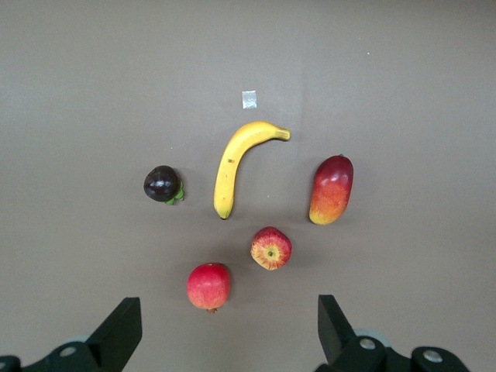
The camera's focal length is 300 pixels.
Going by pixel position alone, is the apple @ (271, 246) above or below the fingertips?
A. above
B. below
A. above
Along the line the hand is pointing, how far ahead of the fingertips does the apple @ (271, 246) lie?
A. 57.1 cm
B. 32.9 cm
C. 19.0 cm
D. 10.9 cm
B. 32.9 cm
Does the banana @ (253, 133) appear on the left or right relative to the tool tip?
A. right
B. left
A. right
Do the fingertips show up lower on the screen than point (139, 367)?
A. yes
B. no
B. no
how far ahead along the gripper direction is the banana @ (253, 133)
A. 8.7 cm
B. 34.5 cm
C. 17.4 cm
B. 34.5 cm
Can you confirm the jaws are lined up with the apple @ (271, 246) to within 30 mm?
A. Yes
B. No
B. No
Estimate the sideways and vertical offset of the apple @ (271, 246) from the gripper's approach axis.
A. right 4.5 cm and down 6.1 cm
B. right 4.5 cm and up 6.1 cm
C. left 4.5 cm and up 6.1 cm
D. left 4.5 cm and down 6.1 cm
A. right 4.5 cm and down 6.1 cm
